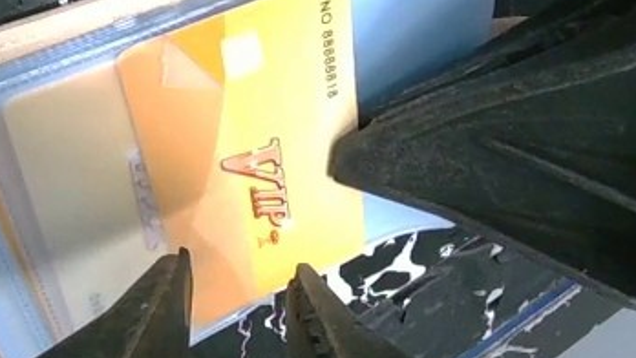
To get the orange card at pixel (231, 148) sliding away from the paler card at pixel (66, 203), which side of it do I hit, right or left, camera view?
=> Left
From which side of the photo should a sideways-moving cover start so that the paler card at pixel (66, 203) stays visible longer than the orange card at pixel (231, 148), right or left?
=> Right
